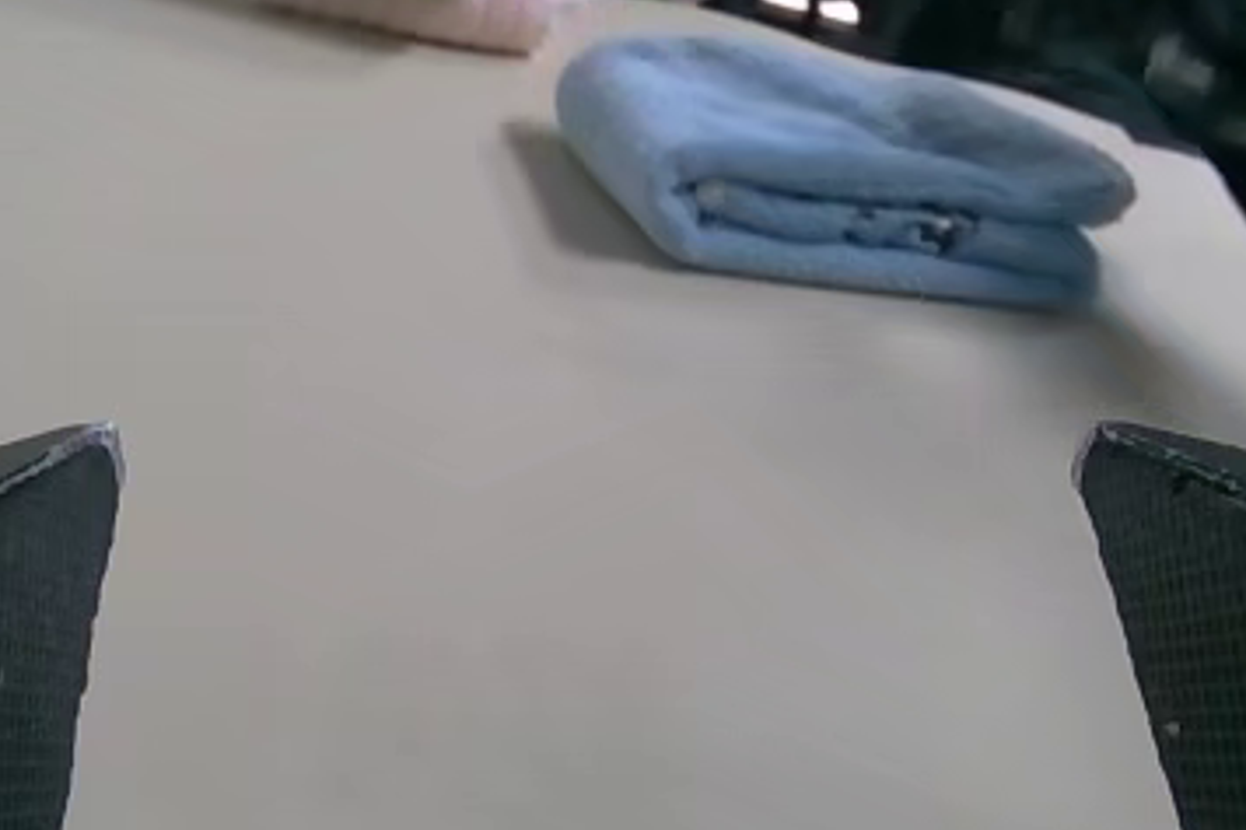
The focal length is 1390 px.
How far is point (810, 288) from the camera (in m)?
0.407
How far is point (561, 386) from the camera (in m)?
0.318
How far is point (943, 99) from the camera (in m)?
0.473
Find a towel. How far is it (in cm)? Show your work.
Location: (778, 162)
Edges: (561, 127), (1114, 219)
Size in pixels = √((1114 - 561)² + (219 - 127)²) = 561 px
Physical size ≈ 17.7 cm
Distance from the camera = focal length × physical size / size in pixels = 1390 × 17.7 / 561 = 43.9 cm
